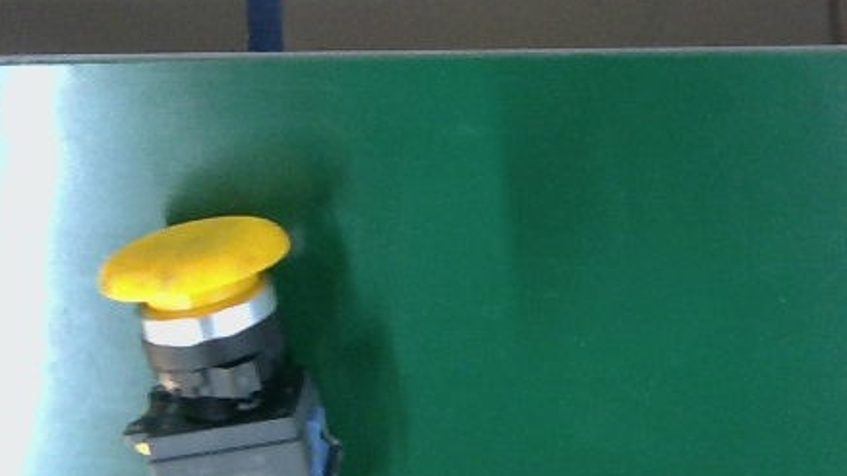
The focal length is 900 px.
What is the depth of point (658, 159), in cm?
21.0
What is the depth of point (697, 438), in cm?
22.4
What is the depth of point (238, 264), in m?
0.19
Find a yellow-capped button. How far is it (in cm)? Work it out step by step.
Location: (196, 266)
Edge pixels: (103, 293), (289, 240)
Size in the image = √((289 - 103)² + (293 - 240)²) = 193 px
Actual size ≈ 4.0 cm
Distance = focal length · actual size / size in the image = 900 · 4.0 / 193 = 18.7 cm
